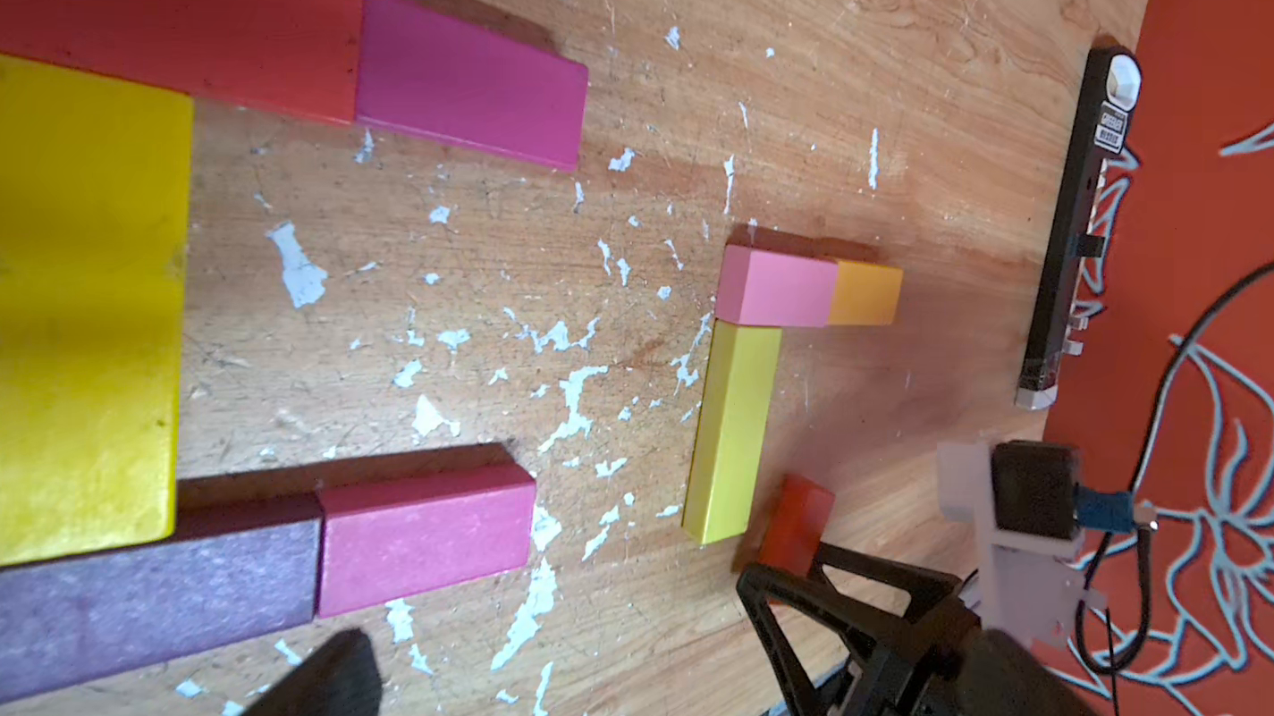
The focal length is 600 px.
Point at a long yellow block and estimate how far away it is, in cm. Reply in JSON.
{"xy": [82, 145], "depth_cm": 11.1}
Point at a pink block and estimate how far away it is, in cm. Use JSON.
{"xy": [417, 535], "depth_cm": 16.8}
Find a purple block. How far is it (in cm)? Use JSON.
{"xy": [82, 618], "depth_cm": 12.4}
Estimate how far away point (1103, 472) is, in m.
0.615
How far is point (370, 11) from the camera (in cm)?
13.5
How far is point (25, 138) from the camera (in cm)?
10.6
